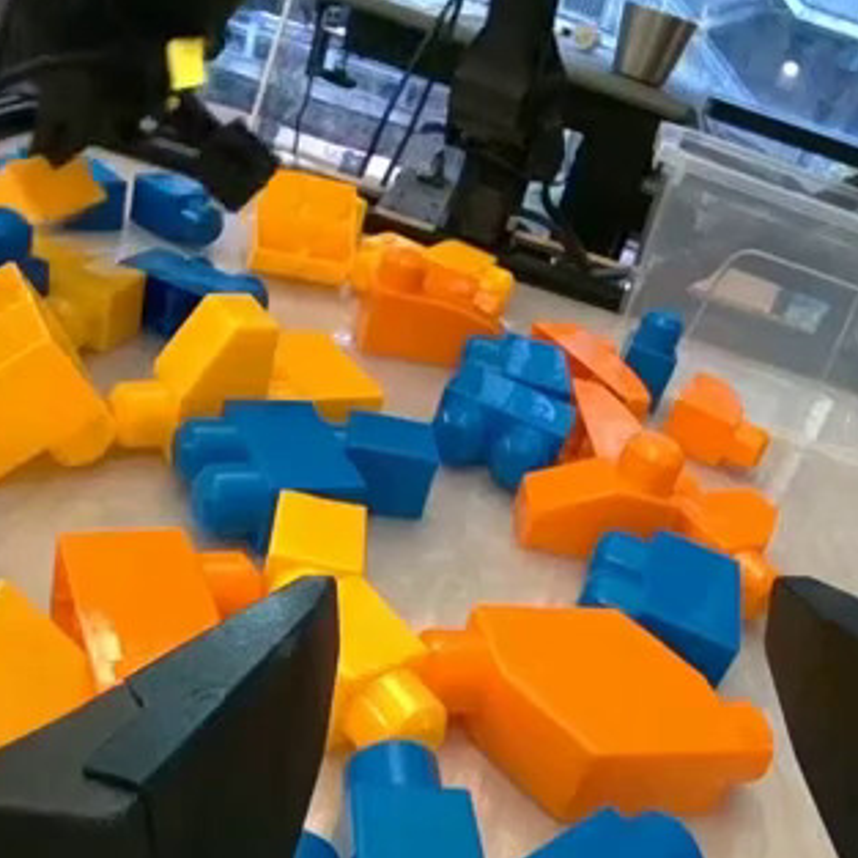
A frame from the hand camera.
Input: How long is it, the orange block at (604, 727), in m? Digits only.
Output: 0.100
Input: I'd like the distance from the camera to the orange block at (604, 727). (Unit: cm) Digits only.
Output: 26.5
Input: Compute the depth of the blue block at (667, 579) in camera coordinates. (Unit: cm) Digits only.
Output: 34.5
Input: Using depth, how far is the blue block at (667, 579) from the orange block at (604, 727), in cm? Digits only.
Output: 9.5
